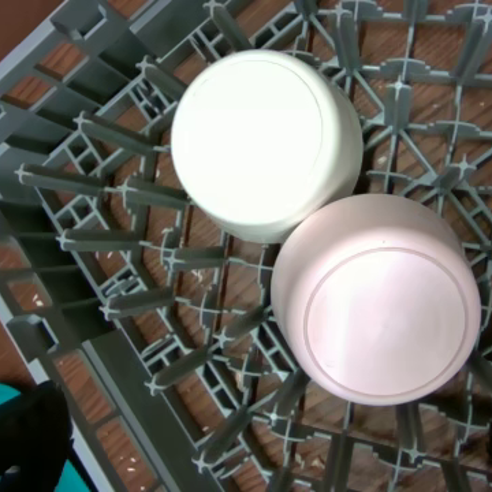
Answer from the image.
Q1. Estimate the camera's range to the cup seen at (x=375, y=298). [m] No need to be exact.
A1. Looks like 0.22 metres.

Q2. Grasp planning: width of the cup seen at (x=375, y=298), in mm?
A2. I'd put it at 99 millimetres.

